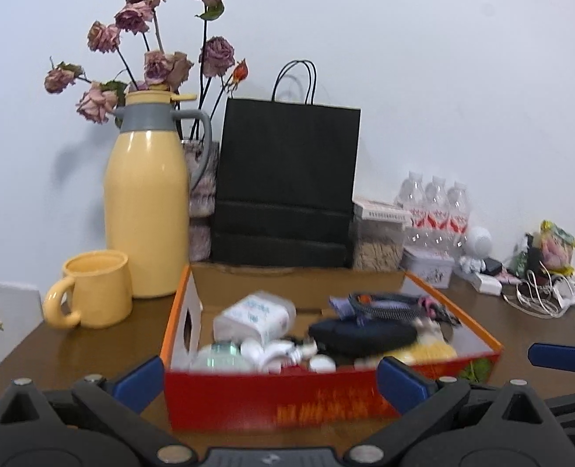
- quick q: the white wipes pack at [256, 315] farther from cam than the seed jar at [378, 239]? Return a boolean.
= False
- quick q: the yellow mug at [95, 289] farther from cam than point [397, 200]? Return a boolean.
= False
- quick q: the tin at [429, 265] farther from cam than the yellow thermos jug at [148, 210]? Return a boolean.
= True
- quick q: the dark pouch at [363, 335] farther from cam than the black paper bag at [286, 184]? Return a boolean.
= False
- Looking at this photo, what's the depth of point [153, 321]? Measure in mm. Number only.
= 398
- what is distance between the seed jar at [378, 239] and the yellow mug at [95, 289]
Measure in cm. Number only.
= 49.9
